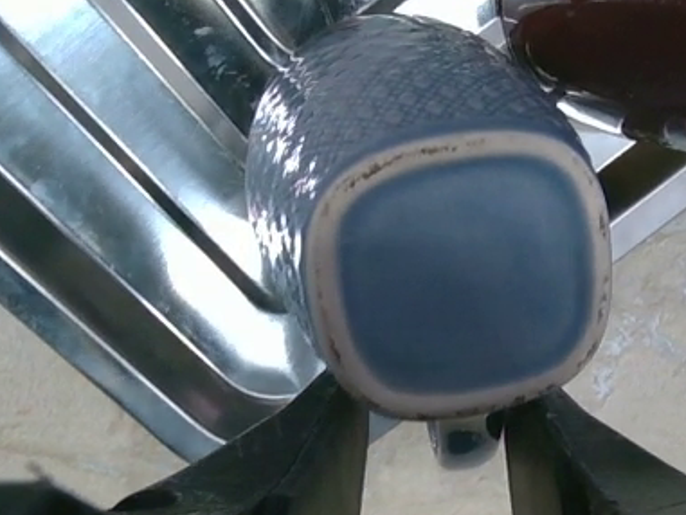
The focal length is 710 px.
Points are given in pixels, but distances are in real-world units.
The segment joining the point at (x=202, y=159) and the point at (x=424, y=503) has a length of 12.2 centimetres.
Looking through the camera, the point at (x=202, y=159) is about 17.8 centimetres away.
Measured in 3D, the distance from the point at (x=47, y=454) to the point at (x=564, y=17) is 17.5 centimetres.
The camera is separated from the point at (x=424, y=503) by 21.6 centimetres.
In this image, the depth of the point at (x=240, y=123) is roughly 17.6 centimetres.
